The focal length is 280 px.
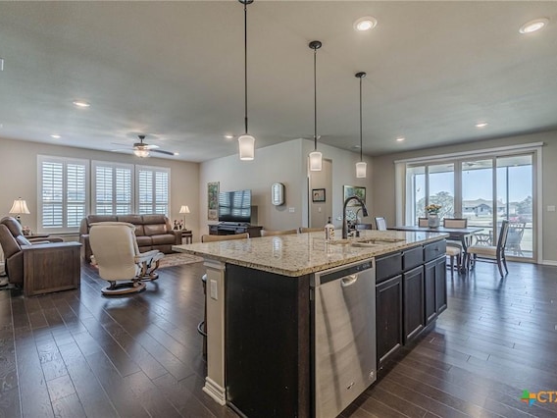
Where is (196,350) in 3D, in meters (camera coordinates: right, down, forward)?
(-0.70, 1.23, 2.49)

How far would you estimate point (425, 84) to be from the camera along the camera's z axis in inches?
137

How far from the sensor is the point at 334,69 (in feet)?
10.2

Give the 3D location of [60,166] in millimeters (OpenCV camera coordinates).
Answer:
(-5345, -1051, 7208)

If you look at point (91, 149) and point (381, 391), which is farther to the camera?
point (91, 149)

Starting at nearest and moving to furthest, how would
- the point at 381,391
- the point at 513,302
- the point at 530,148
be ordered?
the point at 381,391
the point at 513,302
the point at 530,148

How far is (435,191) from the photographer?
24.1 ft

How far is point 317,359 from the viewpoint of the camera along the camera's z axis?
1.47 metres

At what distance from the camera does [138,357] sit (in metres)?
2.39

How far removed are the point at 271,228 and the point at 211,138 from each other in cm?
252

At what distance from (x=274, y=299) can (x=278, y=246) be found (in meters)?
0.77

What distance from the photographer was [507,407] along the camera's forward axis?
1.69 metres

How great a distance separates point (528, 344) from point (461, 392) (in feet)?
3.80

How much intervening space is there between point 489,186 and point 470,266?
7.49 ft

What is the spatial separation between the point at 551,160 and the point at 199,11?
707cm

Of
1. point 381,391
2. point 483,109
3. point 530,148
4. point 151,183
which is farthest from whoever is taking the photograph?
point 151,183

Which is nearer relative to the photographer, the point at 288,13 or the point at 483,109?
the point at 288,13

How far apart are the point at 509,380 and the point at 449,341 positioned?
23.6 inches

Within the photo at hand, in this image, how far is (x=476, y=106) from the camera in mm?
4214

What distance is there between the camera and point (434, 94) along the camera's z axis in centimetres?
378

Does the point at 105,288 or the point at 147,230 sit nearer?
the point at 105,288

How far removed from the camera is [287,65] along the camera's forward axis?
3045 mm

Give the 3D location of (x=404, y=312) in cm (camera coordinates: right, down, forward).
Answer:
(104, 85, 230)
